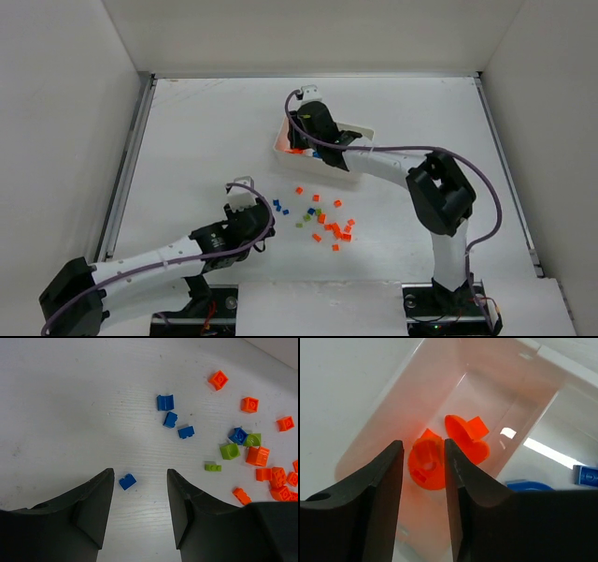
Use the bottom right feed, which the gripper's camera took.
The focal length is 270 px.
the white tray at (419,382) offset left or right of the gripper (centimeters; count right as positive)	-0.4
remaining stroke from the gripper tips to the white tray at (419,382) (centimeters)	5.6
